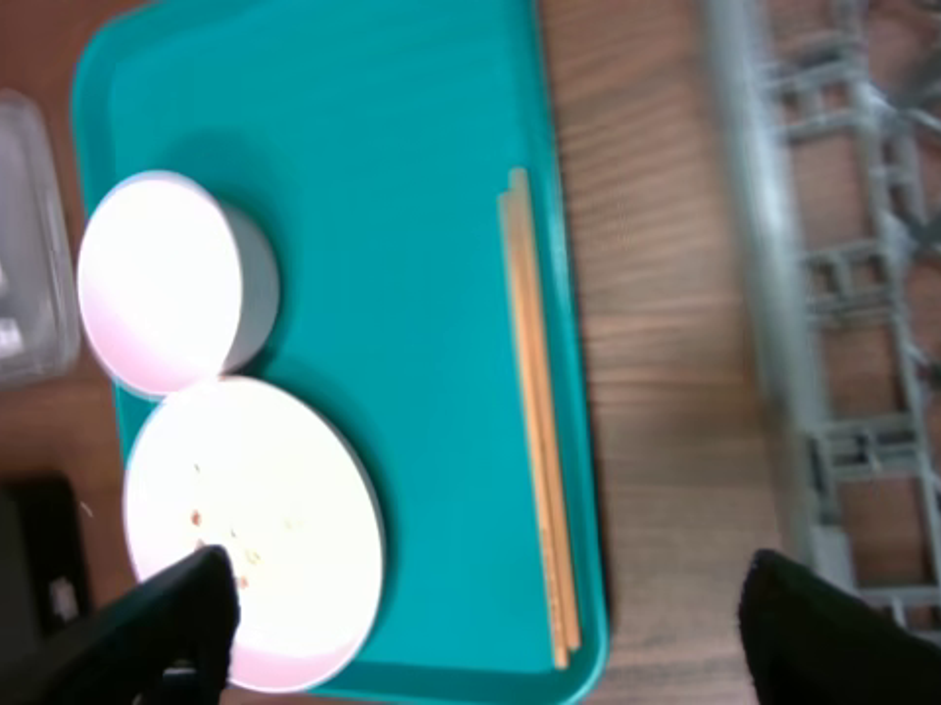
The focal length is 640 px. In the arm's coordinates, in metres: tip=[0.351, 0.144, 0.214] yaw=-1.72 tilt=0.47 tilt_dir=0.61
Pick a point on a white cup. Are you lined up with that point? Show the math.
White cup: at (175, 257)
Going straight down, the gripper lands at: (643, 384)
Offset right in the picture ≈ -0.267 m
Offset up in the picture ≈ 0.063 m
Picture right, in the arm's axes = (cos(yaw), sin(yaw)) = (cos(-1.72), sin(-1.72)) = (-0.149, -0.989)
Picture up, in the arm's axes = (-sin(yaw), cos(yaw)) = (0.989, -0.149)
Move = offset right * picture right + offset up * picture up = -0.267 * (-0.149, -0.989) + 0.063 * (0.989, -0.149) = (0.102, 0.255) m
New position = tip + move = (0.351, 0.144) + (0.102, 0.255) = (0.453, 0.399) m
Length of the move = sqrt(0.102^2 + 0.255^2) = 0.275 m
Lined up (within 0.02 m)? 0.275 >= 0.02, so no
